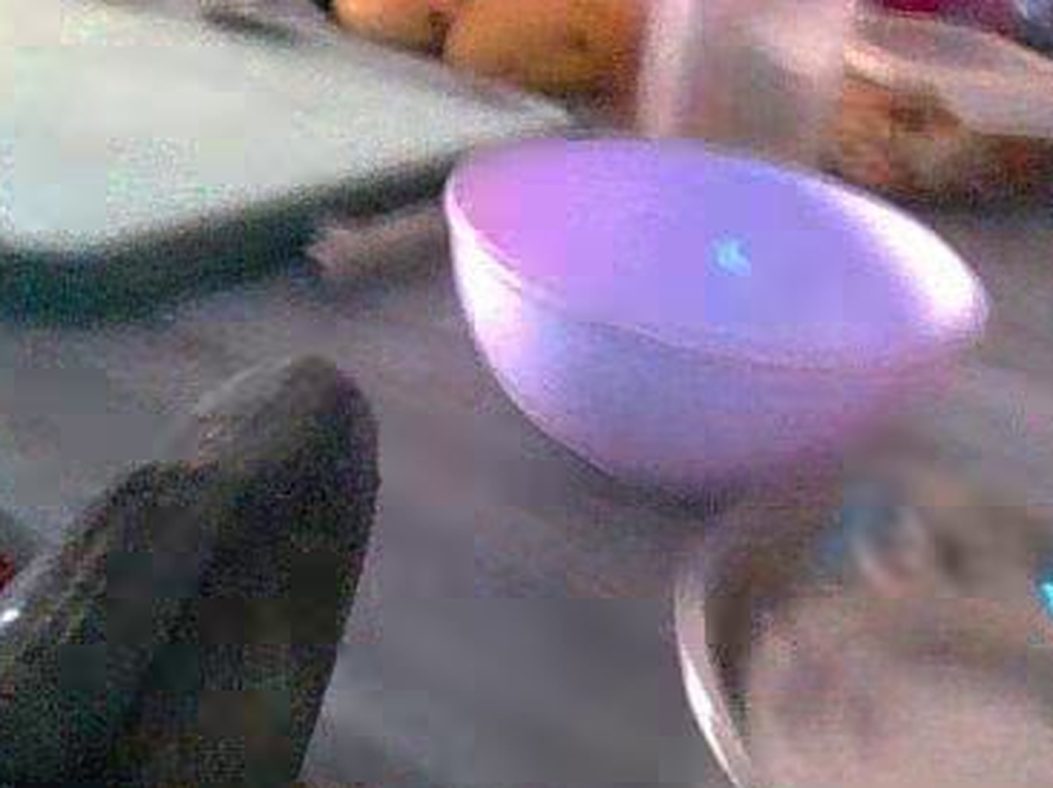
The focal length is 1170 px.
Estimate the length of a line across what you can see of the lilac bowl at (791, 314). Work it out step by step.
True span ≈ 12.5 cm
Edges: (464, 314), (988, 314)
Span in pixels = 988 - 464 = 524 px
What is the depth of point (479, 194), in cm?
30.3
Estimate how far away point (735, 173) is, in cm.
35.5
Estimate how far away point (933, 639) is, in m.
0.253
